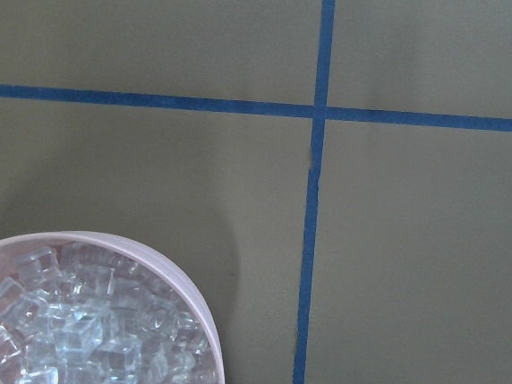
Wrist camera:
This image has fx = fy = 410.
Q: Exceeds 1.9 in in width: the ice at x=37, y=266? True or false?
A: false
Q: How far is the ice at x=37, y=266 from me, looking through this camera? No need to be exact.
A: 30 cm
